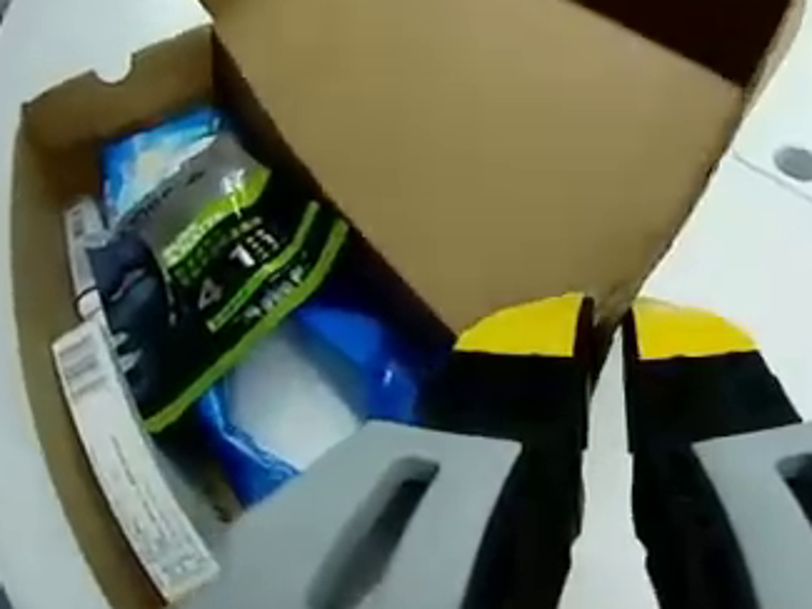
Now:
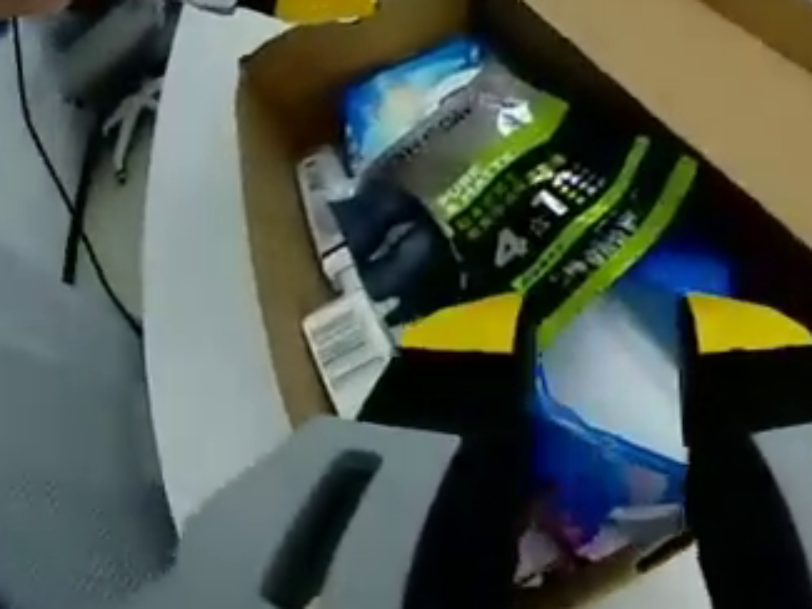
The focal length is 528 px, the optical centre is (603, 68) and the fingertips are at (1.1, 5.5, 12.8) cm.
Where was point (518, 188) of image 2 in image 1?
[221, 243]
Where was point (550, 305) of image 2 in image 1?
[230, 343]
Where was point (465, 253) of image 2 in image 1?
[177, 296]
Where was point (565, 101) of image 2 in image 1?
[269, 169]
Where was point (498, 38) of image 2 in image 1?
[233, 111]
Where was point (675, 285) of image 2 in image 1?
[334, 330]
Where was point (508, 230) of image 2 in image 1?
[210, 279]
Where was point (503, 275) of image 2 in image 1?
[202, 316]
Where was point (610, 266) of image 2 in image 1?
[276, 311]
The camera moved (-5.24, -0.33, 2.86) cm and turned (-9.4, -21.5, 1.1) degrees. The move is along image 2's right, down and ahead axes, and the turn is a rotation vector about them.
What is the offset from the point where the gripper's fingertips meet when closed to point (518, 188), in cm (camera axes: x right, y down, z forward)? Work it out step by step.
Same point in image 1: (221, 243)
Lens distortion: too large to triangulate
Depth ≈ 20.2 cm
Right of the camera ≈ -3.4 cm
Down from the camera ≈ 4.7 cm
From the fingertips = (right, down, depth) − fingertips = (-3.4, 4.7, 20.2) − (1.1, 5.5, 12.8) = (-4.5, -0.8, 7.4) cm
Would the fingertips close on that exact spot? no
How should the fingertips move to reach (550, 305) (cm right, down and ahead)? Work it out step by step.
Same point in image 1: (230, 343)
Lens distortion: too large to triangulate
Depth ≈ 15.6 cm
Right of the camera ≈ -1.7 cm
Down from the camera ≈ 7.6 cm
From the fingertips = (right, down, depth) − fingertips = (-1.7, 7.6, 15.6) − (1.1, 5.5, 12.8) = (-2.8, 2.1, 2.8) cm
Would the fingertips close on that exact spot? no
